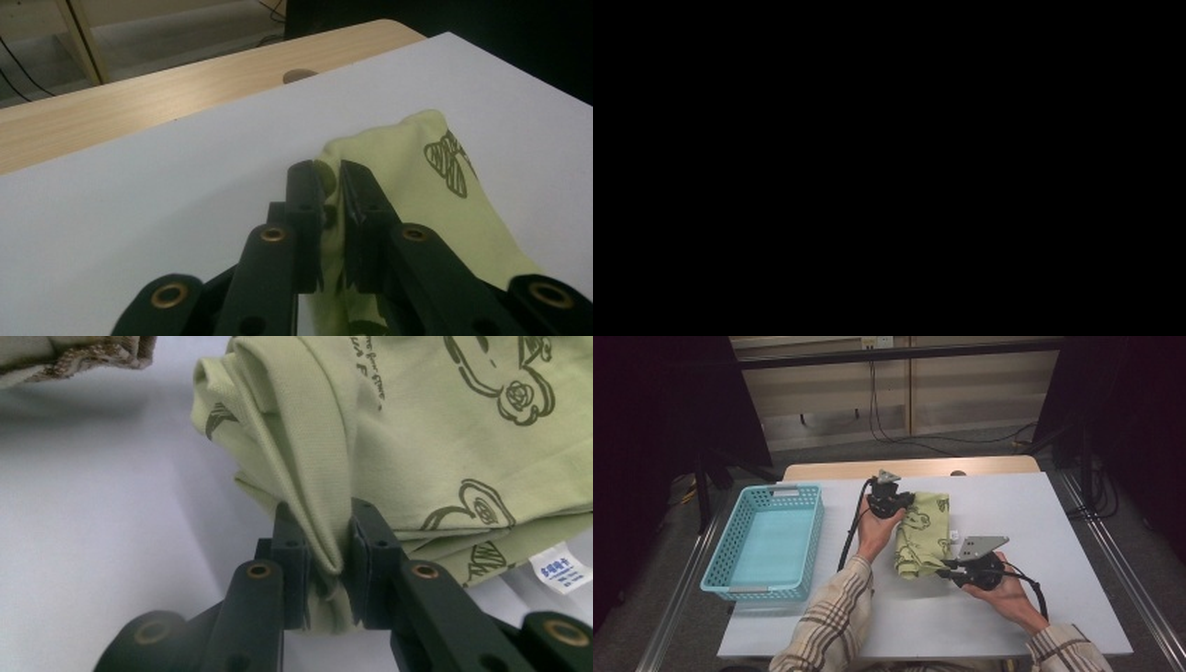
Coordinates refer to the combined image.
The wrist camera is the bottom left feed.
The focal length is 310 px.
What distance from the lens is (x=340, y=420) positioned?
0.291 ft

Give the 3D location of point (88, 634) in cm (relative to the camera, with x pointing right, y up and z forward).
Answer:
(-9.3, -5.9, 13.5)

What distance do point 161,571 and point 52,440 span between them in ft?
0.428

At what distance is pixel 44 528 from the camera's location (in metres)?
0.164

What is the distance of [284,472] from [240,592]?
38 millimetres

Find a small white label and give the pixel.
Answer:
(558, 570)

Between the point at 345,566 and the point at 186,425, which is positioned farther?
the point at 186,425

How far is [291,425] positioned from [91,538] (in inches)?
5.52

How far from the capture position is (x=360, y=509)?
0.093 m

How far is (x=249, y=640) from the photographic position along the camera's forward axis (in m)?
0.050

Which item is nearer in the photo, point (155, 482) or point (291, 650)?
point (291, 650)

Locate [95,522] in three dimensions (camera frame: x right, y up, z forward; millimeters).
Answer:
(-111, -11, 167)

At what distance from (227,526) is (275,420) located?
0.312 feet

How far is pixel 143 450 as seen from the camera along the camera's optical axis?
0.200 m

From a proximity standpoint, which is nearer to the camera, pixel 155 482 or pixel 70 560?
pixel 70 560

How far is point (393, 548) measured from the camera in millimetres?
73

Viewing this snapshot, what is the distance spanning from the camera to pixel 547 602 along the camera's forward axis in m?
0.155

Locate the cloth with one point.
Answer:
(308,455)

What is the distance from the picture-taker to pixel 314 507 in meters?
0.086
